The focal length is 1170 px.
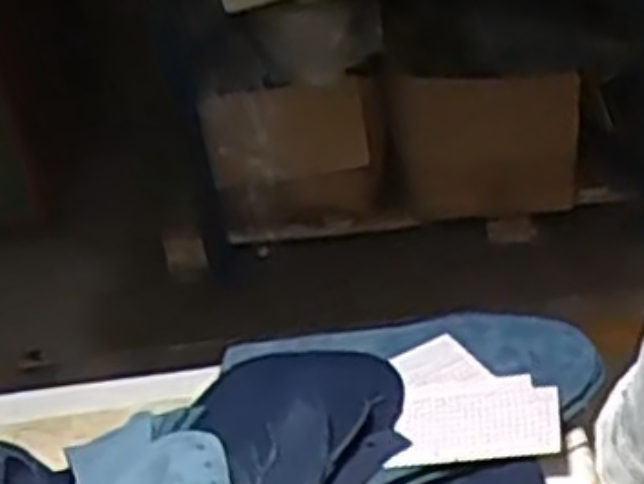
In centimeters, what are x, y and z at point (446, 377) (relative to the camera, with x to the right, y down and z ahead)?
(8.9, 9.6, 82.8)

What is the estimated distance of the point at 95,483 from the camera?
0.717m

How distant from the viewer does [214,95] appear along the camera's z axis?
2.576 meters

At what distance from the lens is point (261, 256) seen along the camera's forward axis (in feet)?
9.292

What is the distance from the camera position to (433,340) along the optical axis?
86.1cm

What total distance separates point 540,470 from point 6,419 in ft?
1.388

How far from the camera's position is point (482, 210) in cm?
267.0

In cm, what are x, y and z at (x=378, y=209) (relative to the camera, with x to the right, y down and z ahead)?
(13.2, -7.5, 272.2)

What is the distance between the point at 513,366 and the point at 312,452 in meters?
0.189

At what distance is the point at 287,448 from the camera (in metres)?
0.709

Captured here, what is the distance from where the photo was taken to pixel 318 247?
2839mm

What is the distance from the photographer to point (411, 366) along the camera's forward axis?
84.5cm

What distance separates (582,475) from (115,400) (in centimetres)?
37.0

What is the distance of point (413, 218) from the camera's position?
2739 mm

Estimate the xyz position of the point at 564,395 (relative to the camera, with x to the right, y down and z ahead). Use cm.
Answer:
(16.7, 10.5, 79.2)

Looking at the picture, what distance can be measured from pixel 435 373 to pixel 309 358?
9.4cm

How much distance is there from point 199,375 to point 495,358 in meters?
0.234
